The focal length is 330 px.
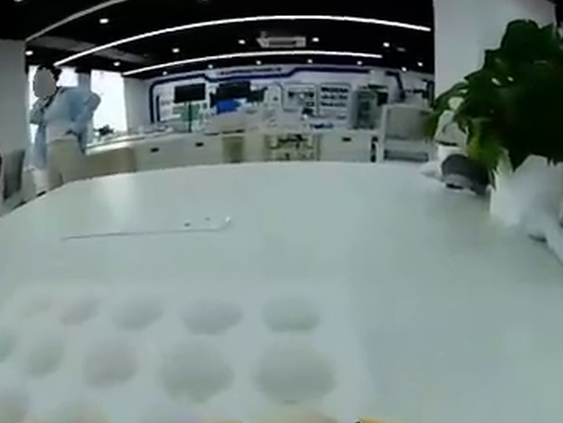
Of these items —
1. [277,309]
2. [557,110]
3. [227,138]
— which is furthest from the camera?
[227,138]

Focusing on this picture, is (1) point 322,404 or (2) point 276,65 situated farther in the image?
(2) point 276,65

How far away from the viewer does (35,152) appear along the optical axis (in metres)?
1.833

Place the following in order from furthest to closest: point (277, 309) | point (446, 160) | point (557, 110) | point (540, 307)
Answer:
point (446, 160) > point (557, 110) > point (540, 307) > point (277, 309)

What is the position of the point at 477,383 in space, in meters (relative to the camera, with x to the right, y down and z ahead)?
(0.128, 0.107, 0.165)

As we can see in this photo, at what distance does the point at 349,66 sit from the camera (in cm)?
626.4

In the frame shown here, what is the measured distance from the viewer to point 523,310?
9.33 inches

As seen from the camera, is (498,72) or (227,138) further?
(227,138)

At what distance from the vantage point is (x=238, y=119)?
2921mm

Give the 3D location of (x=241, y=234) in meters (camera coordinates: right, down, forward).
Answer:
(-0.053, 0.030, 0.440)

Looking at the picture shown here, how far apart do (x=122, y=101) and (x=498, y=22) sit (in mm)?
6518

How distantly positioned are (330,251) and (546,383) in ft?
0.885

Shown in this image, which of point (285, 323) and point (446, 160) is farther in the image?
point (446, 160)

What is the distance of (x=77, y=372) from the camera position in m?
0.150

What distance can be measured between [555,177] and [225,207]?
548mm

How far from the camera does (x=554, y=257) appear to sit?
1.144 ft

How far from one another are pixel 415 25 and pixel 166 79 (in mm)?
4824

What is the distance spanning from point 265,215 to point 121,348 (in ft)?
1.192

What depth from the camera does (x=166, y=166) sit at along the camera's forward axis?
2743 millimetres

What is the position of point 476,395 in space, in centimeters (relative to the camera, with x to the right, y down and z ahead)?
(12.1, 10.9, 15.5)

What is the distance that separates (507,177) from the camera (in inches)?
17.55

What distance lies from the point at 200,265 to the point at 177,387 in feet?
0.702

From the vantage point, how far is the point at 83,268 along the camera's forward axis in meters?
0.358
